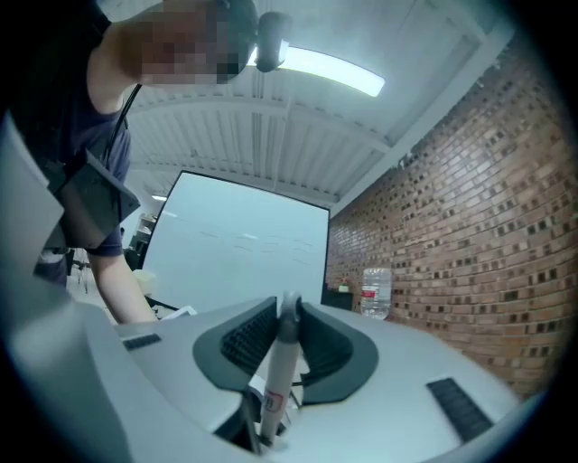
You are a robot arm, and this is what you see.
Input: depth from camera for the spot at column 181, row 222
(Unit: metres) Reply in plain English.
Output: From the viewpoint of this photo, the spot at column 181, row 222 is 0.714 metres away.
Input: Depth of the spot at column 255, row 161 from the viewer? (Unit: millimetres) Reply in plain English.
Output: From the viewpoint of this photo, the spot at column 255, row 161 is 2196 millimetres away.
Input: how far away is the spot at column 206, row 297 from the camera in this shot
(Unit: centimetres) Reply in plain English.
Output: The spot at column 206, row 297 is at a depth of 64.2 centimetres.
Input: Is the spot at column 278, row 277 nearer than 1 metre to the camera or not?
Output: Yes.
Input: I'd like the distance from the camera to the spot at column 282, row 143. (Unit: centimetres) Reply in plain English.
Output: The camera sees the spot at column 282, row 143 at a depth of 157.1 centimetres.
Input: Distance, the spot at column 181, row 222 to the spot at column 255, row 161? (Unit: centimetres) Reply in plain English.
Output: The spot at column 181, row 222 and the spot at column 255, row 161 are 186.8 centimetres apart.
